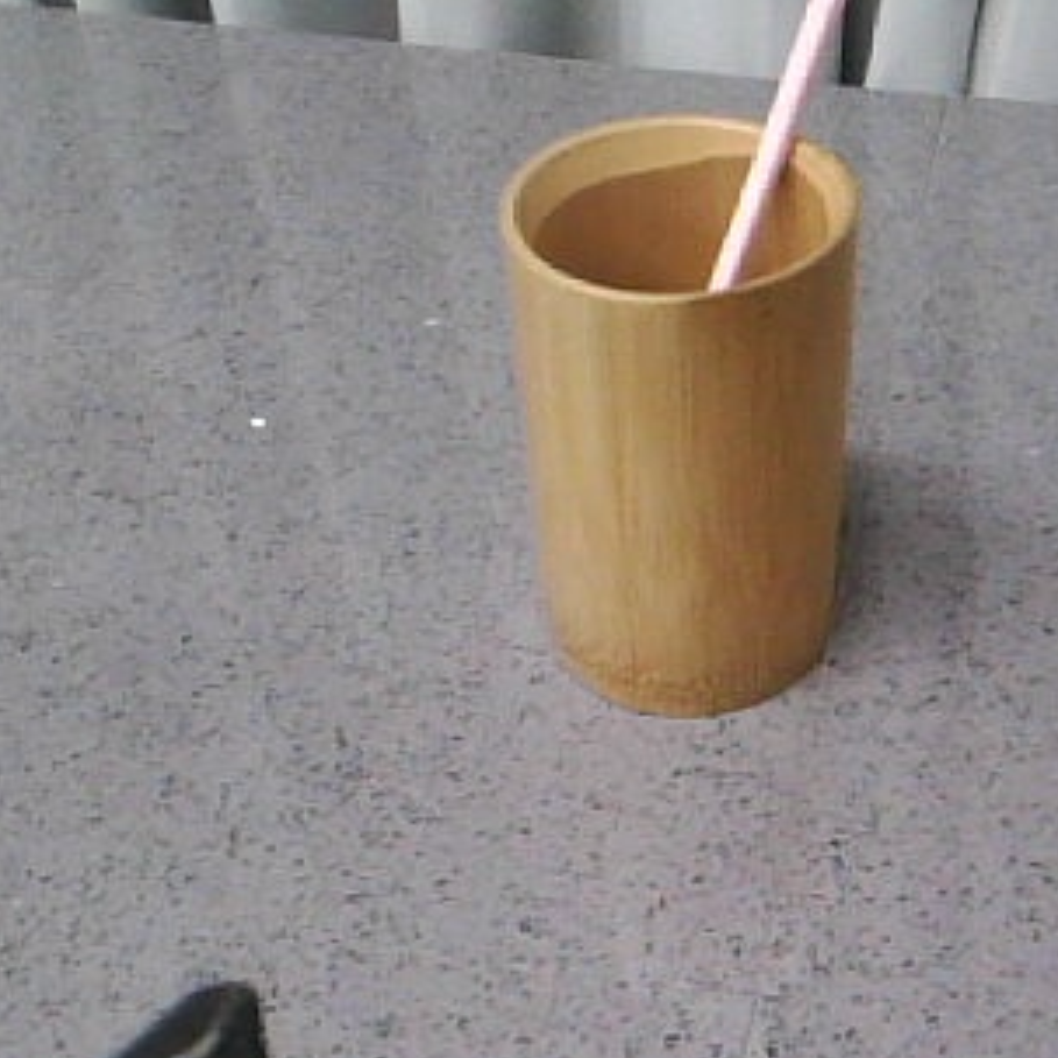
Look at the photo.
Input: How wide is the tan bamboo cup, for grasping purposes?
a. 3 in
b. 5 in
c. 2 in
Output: a
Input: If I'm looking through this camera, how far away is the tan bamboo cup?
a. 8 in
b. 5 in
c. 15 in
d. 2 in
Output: c
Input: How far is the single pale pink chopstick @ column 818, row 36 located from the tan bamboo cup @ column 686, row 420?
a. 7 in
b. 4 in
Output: b
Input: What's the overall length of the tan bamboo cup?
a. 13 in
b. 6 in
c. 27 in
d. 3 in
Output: b
